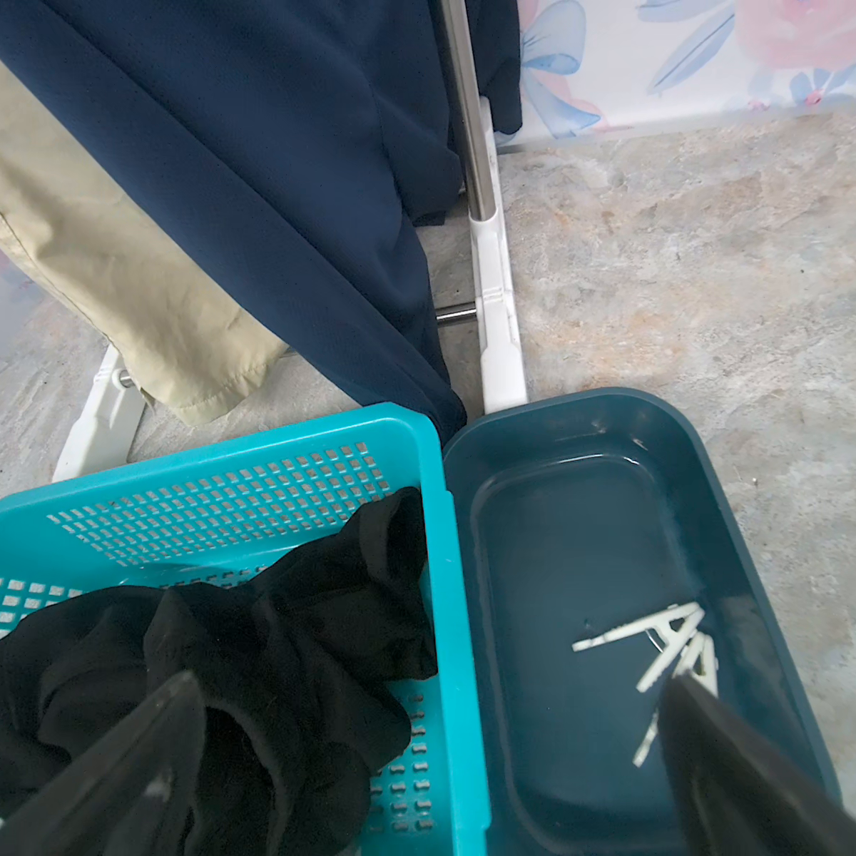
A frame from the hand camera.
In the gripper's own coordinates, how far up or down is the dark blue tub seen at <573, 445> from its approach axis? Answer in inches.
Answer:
Down by 3.1 inches.
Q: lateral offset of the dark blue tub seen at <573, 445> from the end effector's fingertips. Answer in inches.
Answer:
Right by 3.7 inches.
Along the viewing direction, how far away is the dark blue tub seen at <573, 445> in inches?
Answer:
About 13.8 inches.
